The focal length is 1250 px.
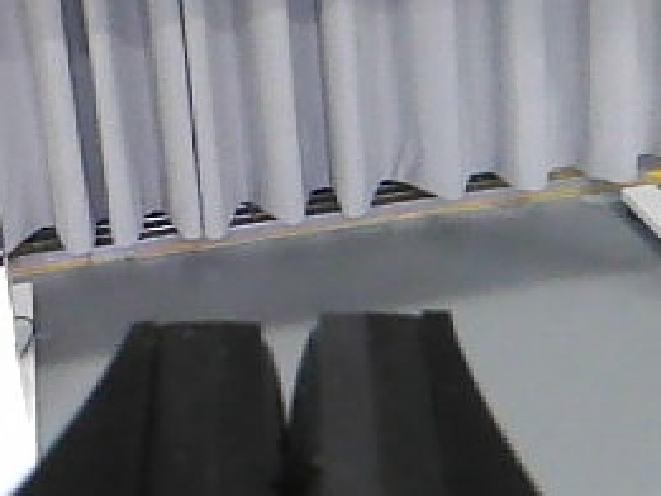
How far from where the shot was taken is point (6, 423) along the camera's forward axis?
5.285 ft

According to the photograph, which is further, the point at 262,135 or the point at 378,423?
the point at 262,135

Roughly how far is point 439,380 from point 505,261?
1911mm

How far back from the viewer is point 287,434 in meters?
0.102

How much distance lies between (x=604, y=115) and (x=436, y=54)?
0.331m

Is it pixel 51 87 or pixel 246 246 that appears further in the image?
pixel 246 246

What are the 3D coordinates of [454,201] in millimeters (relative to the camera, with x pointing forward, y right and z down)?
(2148, 211, -80)

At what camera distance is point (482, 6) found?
79.84 inches

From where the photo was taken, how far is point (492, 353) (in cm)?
178.5

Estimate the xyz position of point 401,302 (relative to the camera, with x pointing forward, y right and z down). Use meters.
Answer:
(1.871, 0.103, 0.079)

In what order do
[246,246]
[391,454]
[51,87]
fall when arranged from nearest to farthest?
[391,454], [51,87], [246,246]

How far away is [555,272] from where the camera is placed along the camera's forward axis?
1969 millimetres

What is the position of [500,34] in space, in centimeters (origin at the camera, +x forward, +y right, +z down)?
(204.4, 28.0, -35.2)

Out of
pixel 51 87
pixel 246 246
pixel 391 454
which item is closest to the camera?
pixel 391 454

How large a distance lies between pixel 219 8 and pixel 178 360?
183.9 cm

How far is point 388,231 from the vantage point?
6.852 ft

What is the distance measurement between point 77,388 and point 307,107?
1.961ft

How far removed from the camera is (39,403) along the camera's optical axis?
1.727 metres

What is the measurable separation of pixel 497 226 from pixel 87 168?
68.0cm

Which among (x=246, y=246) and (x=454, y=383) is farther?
(x=246, y=246)

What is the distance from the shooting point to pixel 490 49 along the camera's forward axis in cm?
206.8

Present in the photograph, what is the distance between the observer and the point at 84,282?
1988mm

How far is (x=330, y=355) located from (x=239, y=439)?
0.043 ft
